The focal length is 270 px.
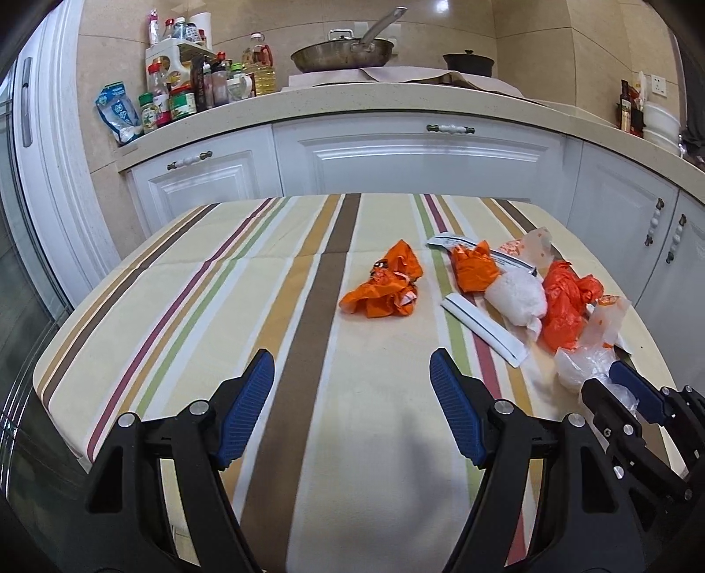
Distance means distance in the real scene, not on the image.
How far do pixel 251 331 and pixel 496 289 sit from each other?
8.39 inches

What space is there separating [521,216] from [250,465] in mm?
490

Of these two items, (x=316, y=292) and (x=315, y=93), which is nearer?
(x=316, y=292)

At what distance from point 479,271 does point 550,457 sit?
0.622 feet

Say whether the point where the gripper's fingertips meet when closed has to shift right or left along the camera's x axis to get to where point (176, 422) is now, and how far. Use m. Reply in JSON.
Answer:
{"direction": "left", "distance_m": 0.054}

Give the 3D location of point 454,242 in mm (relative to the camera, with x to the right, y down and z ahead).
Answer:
(116, -49, 294)

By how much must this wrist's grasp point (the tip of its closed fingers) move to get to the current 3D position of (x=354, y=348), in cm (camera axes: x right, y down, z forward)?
(0.1, 1.4, 7.4)

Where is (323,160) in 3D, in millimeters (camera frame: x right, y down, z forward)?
(-66, -274, 554)

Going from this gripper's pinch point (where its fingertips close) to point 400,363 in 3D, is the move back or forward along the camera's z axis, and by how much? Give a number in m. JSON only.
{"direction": "forward", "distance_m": 0.060}

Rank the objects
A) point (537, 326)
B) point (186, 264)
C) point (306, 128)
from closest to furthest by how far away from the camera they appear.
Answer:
point (537, 326) → point (186, 264) → point (306, 128)

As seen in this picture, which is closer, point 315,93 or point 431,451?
point 431,451

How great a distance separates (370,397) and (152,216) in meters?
0.70

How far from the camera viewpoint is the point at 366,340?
211 mm

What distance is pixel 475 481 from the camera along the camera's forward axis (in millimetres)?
113

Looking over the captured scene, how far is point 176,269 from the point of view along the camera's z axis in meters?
0.32

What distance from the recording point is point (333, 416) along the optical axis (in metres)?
0.16

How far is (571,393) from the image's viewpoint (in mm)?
143

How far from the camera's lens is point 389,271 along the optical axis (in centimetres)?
22.0

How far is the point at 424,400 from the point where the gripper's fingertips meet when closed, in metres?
0.07

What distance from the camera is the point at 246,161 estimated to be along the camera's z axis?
0.52 m

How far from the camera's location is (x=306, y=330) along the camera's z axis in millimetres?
224

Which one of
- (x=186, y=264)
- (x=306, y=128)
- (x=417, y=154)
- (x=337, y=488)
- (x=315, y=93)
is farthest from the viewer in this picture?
(x=417, y=154)

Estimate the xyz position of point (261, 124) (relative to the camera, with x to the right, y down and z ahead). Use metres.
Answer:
(-0.195, -0.338, 0.478)

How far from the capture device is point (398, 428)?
5.88 inches

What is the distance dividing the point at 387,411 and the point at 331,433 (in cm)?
3.8

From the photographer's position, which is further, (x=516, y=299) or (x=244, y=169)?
(x=244, y=169)

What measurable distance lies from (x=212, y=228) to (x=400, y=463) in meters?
0.45
